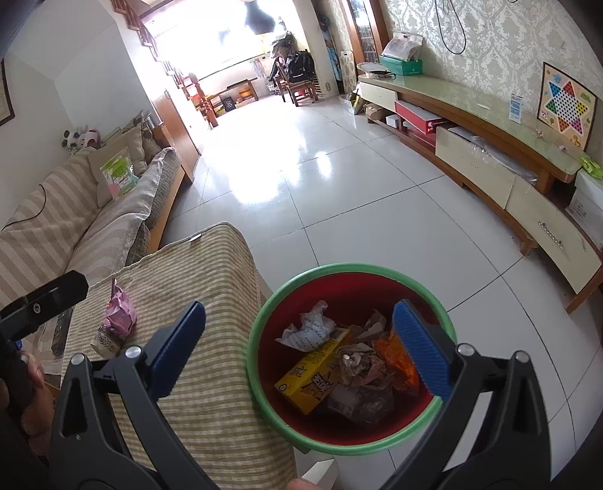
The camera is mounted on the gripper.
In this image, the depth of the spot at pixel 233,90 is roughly 12 ft.
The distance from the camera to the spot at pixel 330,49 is 7 ft.
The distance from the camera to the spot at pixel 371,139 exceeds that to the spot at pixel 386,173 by 1 ft.
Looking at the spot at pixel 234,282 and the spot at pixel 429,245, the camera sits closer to the spot at pixel 234,282.
